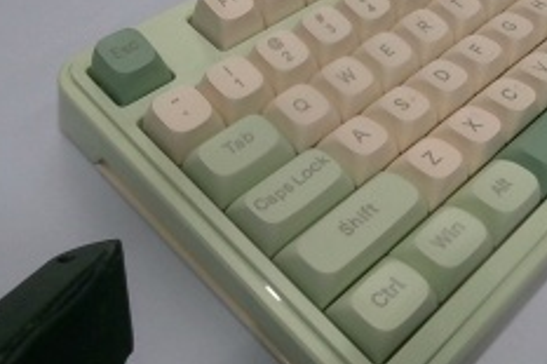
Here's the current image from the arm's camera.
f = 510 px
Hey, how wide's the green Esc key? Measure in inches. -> 0.8 inches
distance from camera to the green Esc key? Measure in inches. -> 5.7 inches
